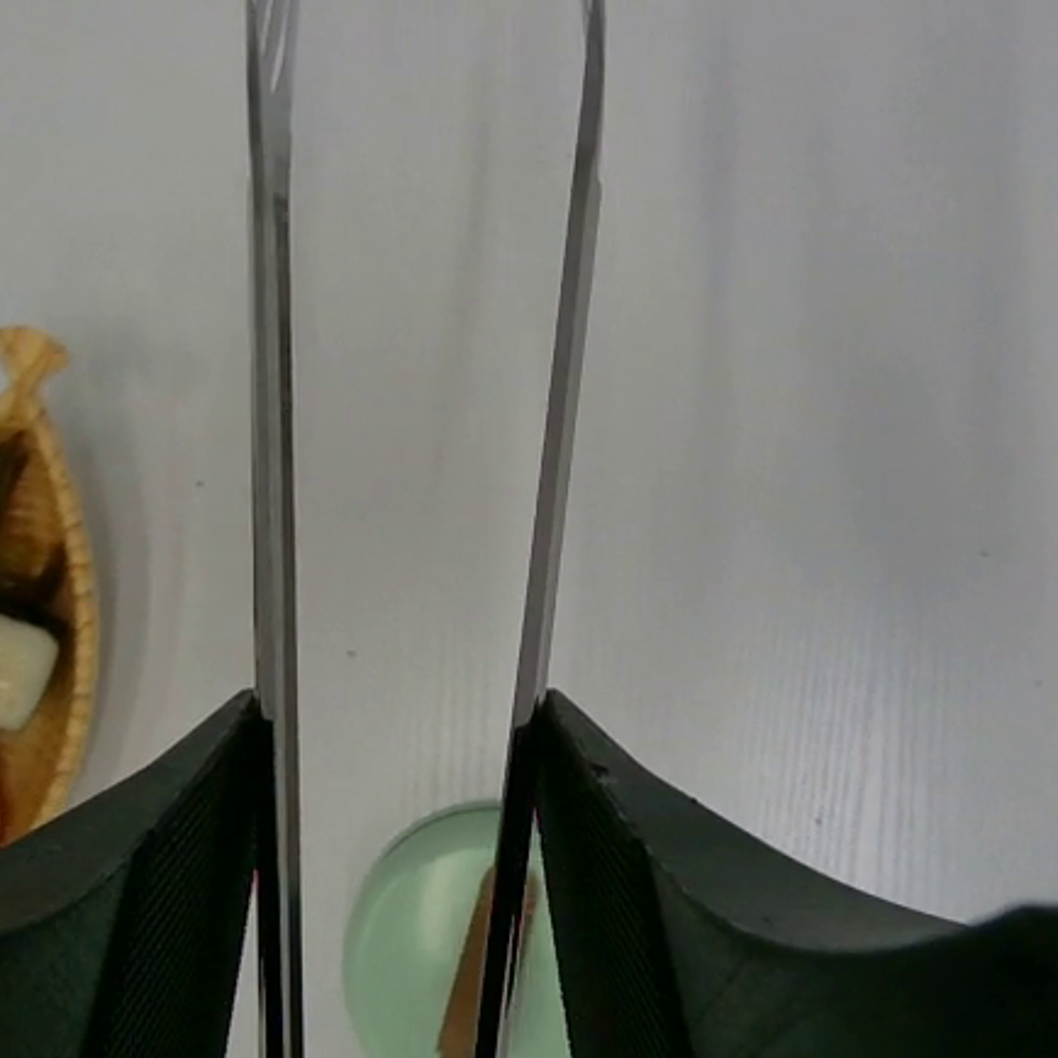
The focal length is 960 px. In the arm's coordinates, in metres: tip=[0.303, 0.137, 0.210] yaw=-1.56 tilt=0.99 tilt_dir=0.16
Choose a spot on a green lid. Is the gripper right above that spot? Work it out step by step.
Green lid: pixel (405, 934)
Going straight down, the gripper lands at: (517, 683)
Gap right in the image: about -0.036 m
Gap up in the image: about -0.085 m
Image right, in the arm's axes = (cos(yaw), sin(yaw)) = (cos(-1.56), sin(-1.56)) = (0.011, -1.000)
Image up, in the arm's axes = (-sin(yaw), cos(yaw)) = (1.000, 0.011)
Move = gap right * image right + gap up * image up = -0.036 * (0.011, -1.000) + (-0.085) * (1.000, 0.011) = (-0.085, 0.035) m
Target = tip + move = (0.303, 0.137) + (-0.085, 0.035) = (0.218, 0.172) m
Distance to move = sqrt((-0.085)^2 + 0.035^2) = 0.092 m
Lined up (within 0.02 m)? 0.092 >= 0.02, so no
